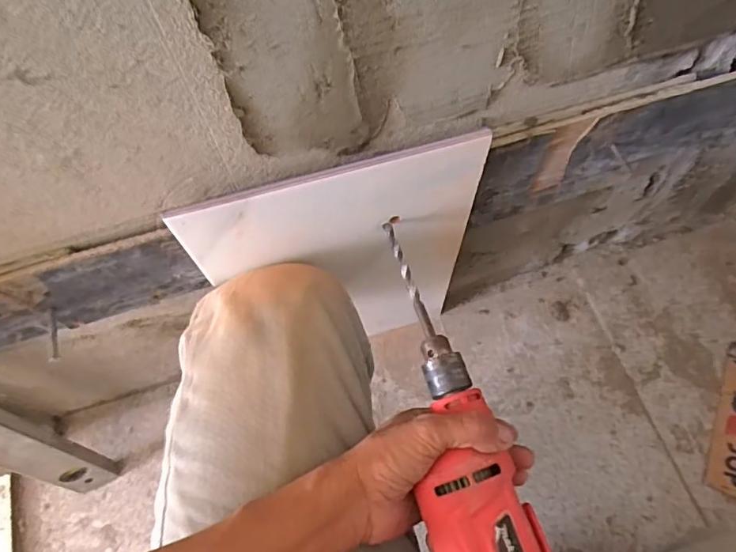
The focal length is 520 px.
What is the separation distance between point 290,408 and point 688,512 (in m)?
0.551

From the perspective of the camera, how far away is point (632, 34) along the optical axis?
38.0cm

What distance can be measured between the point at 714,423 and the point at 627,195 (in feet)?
1.050

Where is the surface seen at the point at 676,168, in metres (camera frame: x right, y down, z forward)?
(0.361, -0.126, 0.606)

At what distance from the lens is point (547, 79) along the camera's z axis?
1.307 feet

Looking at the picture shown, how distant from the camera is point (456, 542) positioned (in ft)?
1.118

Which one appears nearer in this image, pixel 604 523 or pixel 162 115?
pixel 162 115

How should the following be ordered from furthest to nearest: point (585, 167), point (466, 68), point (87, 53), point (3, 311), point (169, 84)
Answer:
point (585, 167) > point (3, 311) > point (466, 68) > point (169, 84) > point (87, 53)

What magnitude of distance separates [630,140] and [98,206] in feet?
1.488

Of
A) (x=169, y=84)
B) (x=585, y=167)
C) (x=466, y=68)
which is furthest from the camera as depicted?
(x=585, y=167)

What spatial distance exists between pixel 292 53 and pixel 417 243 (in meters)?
0.243

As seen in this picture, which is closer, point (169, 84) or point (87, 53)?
point (87, 53)

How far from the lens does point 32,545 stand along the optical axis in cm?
64.0

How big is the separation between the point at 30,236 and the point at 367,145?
25.5cm

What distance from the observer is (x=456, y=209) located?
18.61 inches

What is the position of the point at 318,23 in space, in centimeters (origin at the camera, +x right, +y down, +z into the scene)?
(-2.8, -14.3, 29.6)

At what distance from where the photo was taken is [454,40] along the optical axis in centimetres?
33.7

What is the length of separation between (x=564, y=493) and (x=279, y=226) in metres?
0.489

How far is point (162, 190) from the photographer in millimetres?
374

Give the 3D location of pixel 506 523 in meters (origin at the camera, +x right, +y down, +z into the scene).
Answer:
(0.092, 0.164, 0.345)

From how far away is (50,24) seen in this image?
253 mm

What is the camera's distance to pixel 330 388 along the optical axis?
1.314 feet

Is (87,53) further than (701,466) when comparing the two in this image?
No
